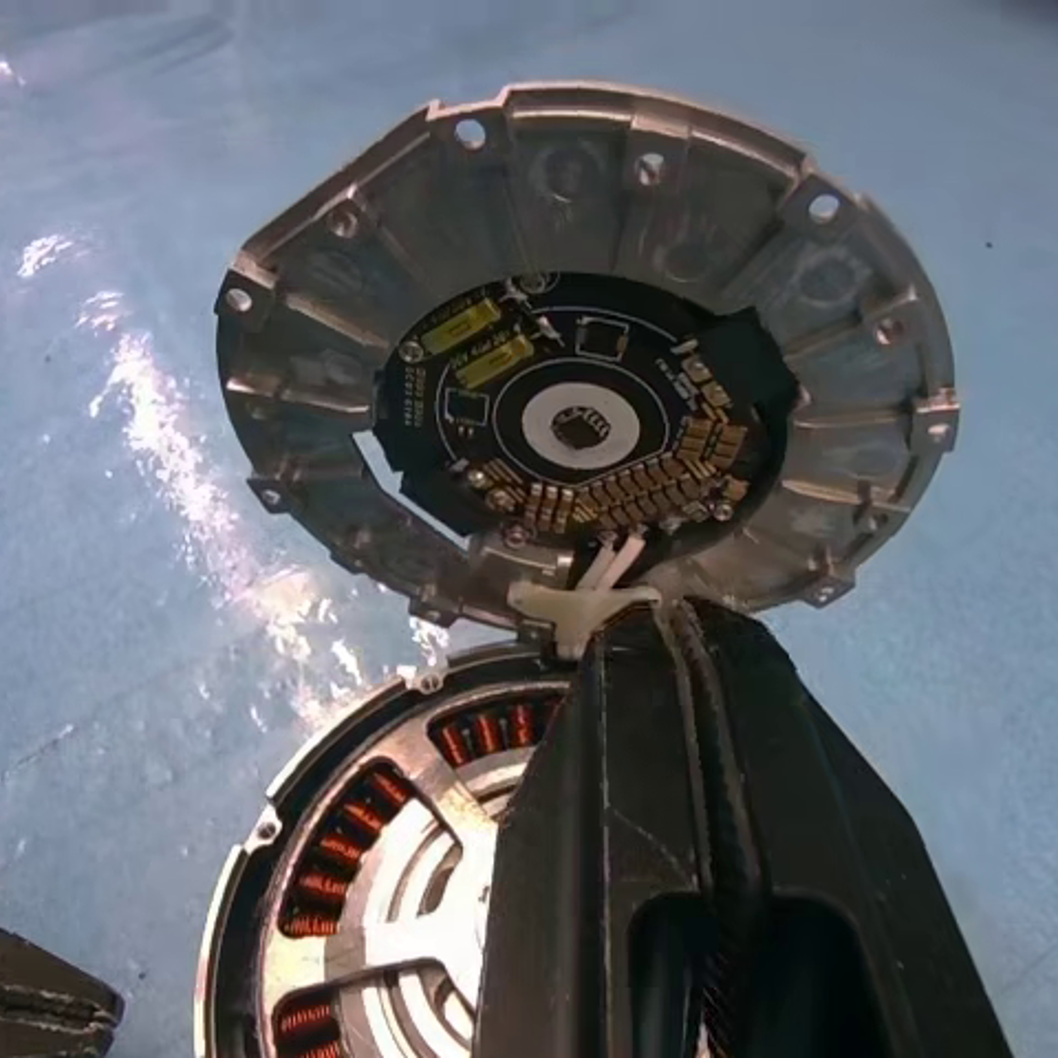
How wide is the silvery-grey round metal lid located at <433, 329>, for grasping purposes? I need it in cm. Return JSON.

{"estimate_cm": 8.6}

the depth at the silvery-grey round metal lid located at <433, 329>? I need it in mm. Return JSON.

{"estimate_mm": 106}

